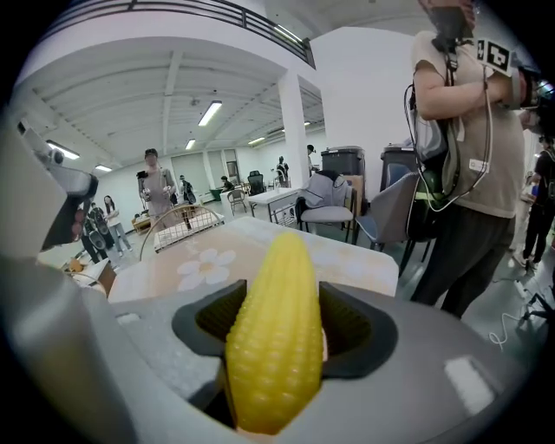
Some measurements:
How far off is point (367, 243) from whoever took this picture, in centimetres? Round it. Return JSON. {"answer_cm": 130}
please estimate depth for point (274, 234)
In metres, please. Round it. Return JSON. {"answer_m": 0.44}
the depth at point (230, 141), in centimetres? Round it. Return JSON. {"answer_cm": 472}
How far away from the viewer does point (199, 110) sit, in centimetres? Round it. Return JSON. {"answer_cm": 224}
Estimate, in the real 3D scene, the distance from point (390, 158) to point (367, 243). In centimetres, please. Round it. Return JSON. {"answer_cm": 103}
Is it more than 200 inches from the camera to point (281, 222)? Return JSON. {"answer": false}
